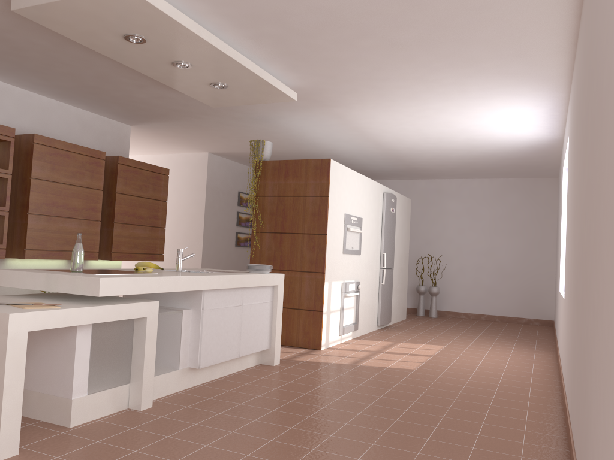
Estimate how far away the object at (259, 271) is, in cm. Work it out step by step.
Opposite edges: (247, 271), (272, 272)
Physical size ~ 21.2 cm
Size in pixels = sqrt((272 - 247)**2 + (272 - 271)**2) = 25 px
Focal length ~ 530 px
Distance = focal length * physical size / size in pixels = 530 * 21.2 / 25 = 449.4 cm
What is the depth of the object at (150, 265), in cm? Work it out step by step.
Opposite edges: (135, 266), (163, 268)
Physical size ~ 19.7 cm
Size in pixels = sqrt((163 - 135)**2 + (268 - 266)**2) = 28 px
Distance = focal length * physical size / size in pixels = 530 * 19.7 / 28 = 372.9 cm
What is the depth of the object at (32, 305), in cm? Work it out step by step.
Opposite edges: (3, 304), (60, 304)
Physical size ~ 28.7 cm
Size in pixels = 60 - 3 = 57 px
Distance = focal length * physical size / size in pixels = 530 * 28.7 / 57 = 266.9 cm
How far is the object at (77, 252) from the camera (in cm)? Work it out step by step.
Opposite edges: (80, 232), (76, 271)
Physical size ~ 23.4 cm
Size in pixels = sqrt((80 - 76)**2 + (271 - 232)**2) = 39 px
Distance = focal length * physical size / size in pixels = 530 * 23.4 / 39 = 318.0 cm
